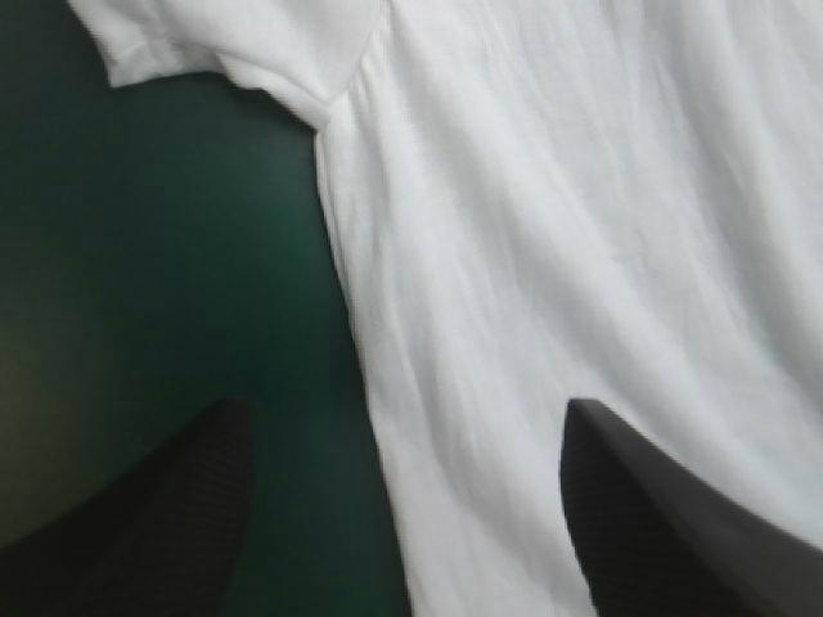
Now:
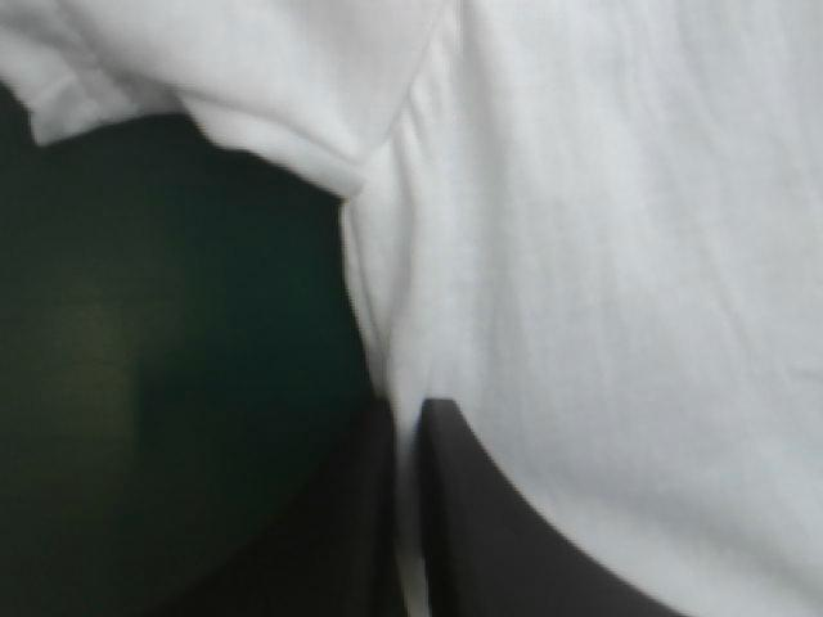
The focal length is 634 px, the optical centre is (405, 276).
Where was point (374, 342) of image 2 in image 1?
[331, 245]
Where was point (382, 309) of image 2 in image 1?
[335, 225]
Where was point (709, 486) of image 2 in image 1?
[536, 344]
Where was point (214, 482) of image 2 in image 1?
[228, 332]
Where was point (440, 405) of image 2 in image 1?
on the gripper
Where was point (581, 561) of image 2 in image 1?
on the gripper
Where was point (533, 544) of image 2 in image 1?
on the gripper
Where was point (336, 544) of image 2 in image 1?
on the gripper
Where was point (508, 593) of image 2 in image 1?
on the gripper
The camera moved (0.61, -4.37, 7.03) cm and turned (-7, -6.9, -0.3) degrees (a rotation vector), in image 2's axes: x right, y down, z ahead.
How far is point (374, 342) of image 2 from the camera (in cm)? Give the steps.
Same point in image 1: (331, 245)
Lens distortion: small
Without the rotation = (331, 245) rotated by (7, 6.9, 0.3) degrees = (408, 167)
Parallax in y = 167 − 342 = -175 px
Pixels from centre = 167 − 276 = -109 px
Depth = (focal length × move down − pixels from centre × move ahead) / parallax = (634 × (-4.37) − (-109) × 7.03) / (-175) = (-2770.58 − (-766.27)) / (-175) = -2004.31 / (-175) = 11.5 cm
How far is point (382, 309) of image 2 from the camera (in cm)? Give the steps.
Same point in image 1: (335, 225)
Lens distortion: small
Without the rotation = (335, 225) rotated by (7, 6.9, 0.3) degrees = (412, 146)
Parallax in y = 146 − 309 = -163 px
Pixels from centre = 146 − 276 = -130 px
Depth = (focal length × move down − pixels from centre × move ahead) / parallax = (634 × (-4.37) − (-130) × 7.03) / (-163) = (-2770.58 − (-913.9)) / (-163) = -1856.68 / (-163) = 11.4 cm
